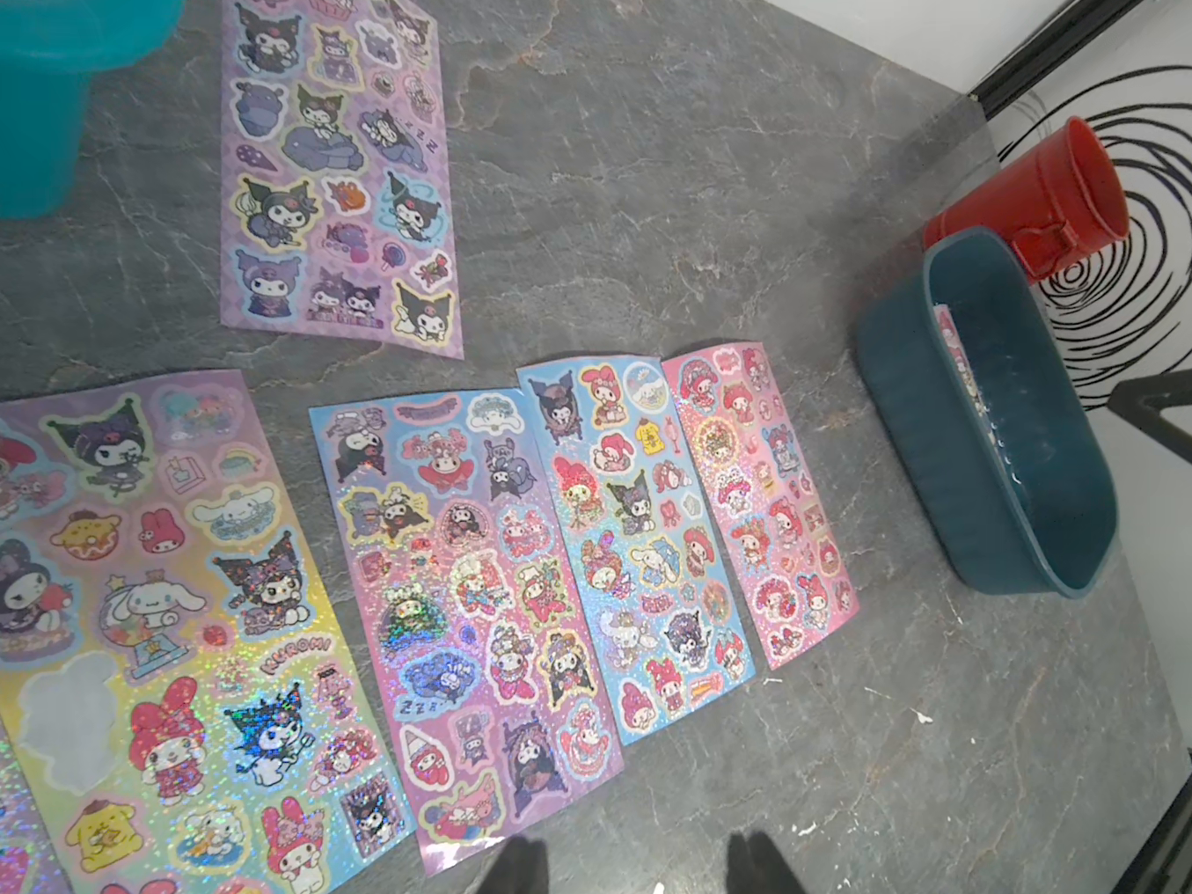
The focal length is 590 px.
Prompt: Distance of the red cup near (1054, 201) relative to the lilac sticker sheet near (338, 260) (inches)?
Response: Roughly 19.2 inches.

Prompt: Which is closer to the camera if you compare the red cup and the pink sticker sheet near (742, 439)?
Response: The pink sticker sheet.

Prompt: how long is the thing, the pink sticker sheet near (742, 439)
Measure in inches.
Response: Roughly 6.7 inches.

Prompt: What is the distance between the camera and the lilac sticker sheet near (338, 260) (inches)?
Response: Roughly 9.5 inches.

